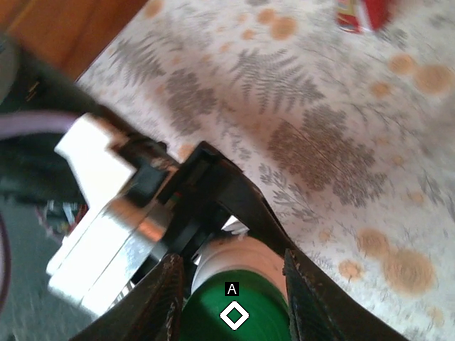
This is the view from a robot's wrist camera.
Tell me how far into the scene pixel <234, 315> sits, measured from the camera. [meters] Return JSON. {"result_m": 0.09}
